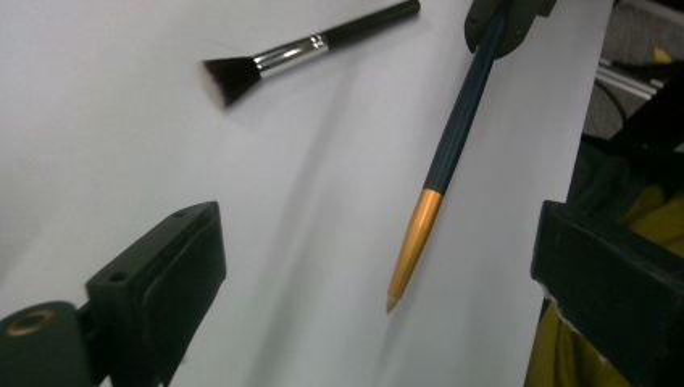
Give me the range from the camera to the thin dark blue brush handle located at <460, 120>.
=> 11.7 cm
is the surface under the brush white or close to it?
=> yes, it's whitish
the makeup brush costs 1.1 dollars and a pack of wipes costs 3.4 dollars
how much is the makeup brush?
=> 1.1 dollars
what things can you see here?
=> a makeup brush, a dark blue and gold pointed stick, gripper fingers, a pale table, some dark and yellow fabric
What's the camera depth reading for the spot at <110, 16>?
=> 20.9 cm
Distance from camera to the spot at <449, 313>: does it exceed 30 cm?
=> Nope
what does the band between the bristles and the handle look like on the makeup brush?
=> it's a shiny silver metal band with some small dark markings near the handle.
